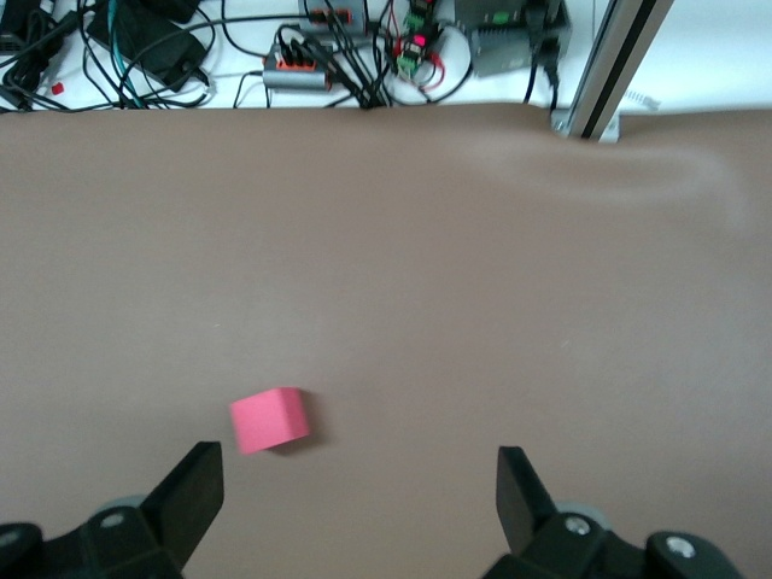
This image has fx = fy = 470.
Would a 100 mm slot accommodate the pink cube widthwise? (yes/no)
yes

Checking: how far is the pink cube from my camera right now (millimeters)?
512

